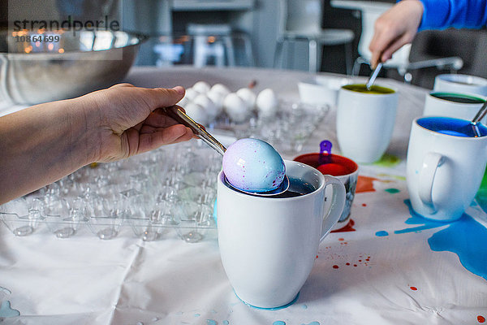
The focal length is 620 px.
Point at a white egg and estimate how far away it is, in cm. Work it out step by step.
Pixel: (235, 108)
Opposite edges: (227, 95), (243, 120)
Size in pixels = sqrt((243 - 227)^2 + (120 - 95)^2) = 30 px
True size ≈ 4.8 cm
Distance = focal length * true size / size in pixels = 620 * 4.8 / 30 = 99.2 cm
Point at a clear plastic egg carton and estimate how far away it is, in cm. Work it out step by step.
Pixel: (278, 125)
Opposite edges: (210, 128), (322, 121)
Size in pixels = sqrt((322 - 210)^2 + (128 - 121)^2) = 112 px
True size ≈ 17.5 cm
Distance = focal length * true size / size in pixels = 620 * 17.5 / 112 = 96.9 cm
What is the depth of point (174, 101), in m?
0.678
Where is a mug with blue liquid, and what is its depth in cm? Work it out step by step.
Pixel: (275, 235)
Opposite edges: (236, 293), (319, 171)
Size in pixels = sqrt((319 - 236)^2 + (293 - 171)^2) = 148 px
True size ≈ 13.0 cm
Distance = focal length * true size / size in pixels = 620 * 13.0 / 148 = 54.5 cm
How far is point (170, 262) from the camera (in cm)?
62.3
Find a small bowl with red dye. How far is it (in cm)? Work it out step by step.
Pixel: (338, 172)
Opposite edges: (322, 153), (349, 217)
Size in pixels = sqrt((349 - 322)^2 + (217 - 153)^2) = 69 px
True size ≈ 7.7 cm
Distance = focal length * true size / size in pixels = 620 * 7.7 / 69 = 69.2 cm
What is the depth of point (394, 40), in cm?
95.2
